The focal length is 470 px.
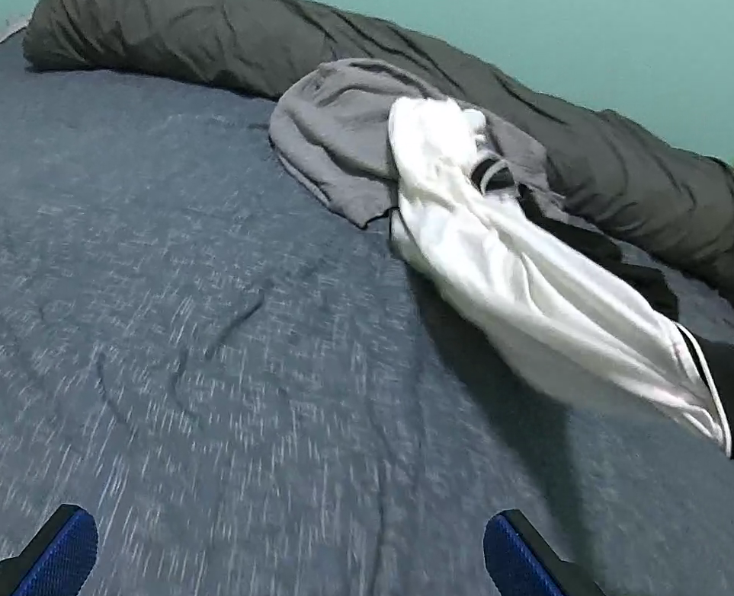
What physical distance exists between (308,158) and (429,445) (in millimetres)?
397

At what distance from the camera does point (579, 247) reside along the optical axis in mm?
651

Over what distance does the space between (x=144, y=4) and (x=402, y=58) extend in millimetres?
469

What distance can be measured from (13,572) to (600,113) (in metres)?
1.205

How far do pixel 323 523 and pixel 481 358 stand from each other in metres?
0.224

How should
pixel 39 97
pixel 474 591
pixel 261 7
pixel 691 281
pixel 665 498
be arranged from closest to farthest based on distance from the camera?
pixel 474 591 < pixel 665 498 < pixel 39 97 < pixel 261 7 < pixel 691 281

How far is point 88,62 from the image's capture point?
67.3cm

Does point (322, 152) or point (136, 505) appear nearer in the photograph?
point (136, 505)

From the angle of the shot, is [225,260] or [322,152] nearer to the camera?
[225,260]

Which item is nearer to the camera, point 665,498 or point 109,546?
point 109,546

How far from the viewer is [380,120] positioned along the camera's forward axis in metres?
0.646

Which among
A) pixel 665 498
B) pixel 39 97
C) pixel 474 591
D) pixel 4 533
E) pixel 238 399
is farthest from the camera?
pixel 39 97

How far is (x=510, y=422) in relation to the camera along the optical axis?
1.190 feet

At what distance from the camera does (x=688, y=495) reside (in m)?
0.388

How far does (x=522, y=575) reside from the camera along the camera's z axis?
0.271ft

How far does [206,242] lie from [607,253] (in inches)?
22.86

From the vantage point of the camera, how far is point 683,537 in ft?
1.108

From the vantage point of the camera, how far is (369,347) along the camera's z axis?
1.198 feet

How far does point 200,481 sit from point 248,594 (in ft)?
0.224

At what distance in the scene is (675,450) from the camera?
17.21 inches

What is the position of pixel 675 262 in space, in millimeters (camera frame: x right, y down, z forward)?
(702, -110, 913)

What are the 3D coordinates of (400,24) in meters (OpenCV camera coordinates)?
(0.098, -0.617, 0.944)

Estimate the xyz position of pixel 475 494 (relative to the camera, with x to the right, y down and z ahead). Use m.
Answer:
(0.077, 0.128, 0.295)
